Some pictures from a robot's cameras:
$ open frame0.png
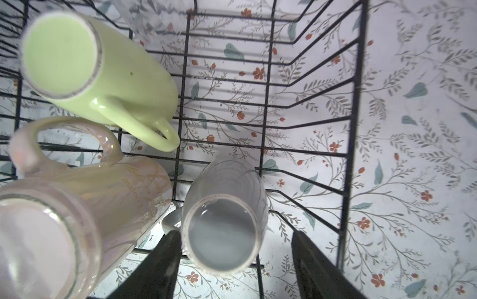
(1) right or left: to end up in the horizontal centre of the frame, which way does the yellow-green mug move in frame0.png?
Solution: right
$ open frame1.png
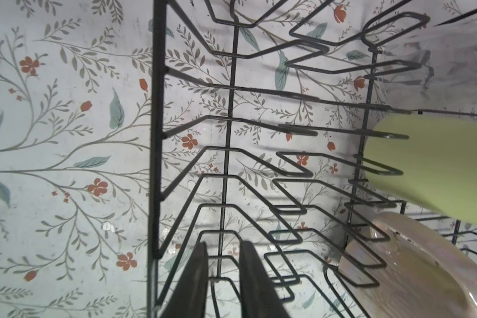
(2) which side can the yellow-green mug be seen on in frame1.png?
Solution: right
